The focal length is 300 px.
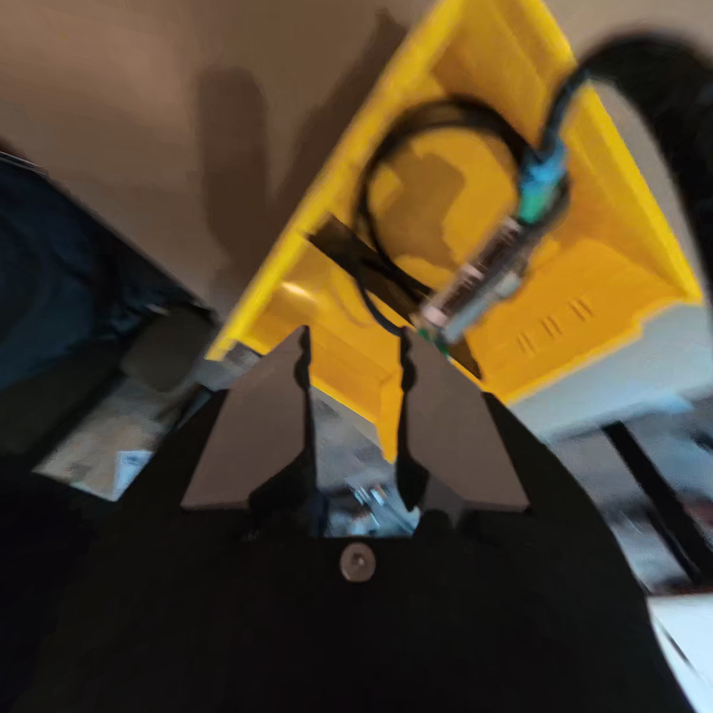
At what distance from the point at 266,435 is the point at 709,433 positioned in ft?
7.10

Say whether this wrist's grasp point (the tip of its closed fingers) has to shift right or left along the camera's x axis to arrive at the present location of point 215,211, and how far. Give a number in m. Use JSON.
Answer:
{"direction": "left", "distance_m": 0.130}

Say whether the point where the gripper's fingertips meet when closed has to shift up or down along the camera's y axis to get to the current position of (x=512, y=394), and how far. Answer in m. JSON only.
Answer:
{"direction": "down", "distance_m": 0.046}

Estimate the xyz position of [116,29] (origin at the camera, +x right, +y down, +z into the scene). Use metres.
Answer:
(-0.163, -0.222, 0.203)

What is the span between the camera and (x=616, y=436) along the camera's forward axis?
4.340 feet

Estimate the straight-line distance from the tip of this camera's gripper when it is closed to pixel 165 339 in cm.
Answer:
43.6

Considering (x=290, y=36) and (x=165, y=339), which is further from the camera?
(x=165, y=339)

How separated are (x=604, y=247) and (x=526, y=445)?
24.9 cm

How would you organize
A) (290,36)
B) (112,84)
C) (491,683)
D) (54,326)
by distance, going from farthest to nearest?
(54,326) > (112,84) > (290,36) > (491,683)

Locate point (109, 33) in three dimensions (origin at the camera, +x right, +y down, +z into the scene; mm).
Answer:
(-169, -221, 205)

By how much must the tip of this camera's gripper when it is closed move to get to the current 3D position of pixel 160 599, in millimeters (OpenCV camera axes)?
(-29, 51, -108)

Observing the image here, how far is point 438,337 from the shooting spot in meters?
0.18

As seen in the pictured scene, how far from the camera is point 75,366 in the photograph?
53.3 cm

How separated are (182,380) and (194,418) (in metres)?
0.52

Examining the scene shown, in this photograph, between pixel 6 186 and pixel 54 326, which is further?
pixel 54 326

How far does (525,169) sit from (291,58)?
7.20 inches

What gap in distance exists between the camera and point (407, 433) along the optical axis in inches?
3.08

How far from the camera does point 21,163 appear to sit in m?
0.37

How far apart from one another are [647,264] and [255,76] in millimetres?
299

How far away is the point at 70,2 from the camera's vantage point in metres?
0.20

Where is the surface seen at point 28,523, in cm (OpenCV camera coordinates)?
(-29.5, 15.0, 26.9)

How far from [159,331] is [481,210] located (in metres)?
0.47

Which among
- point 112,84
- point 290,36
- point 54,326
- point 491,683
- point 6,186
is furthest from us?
point 54,326

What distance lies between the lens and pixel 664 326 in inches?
11.91

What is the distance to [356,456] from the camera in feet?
5.92

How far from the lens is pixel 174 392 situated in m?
1.85

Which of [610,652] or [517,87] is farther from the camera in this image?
[517,87]
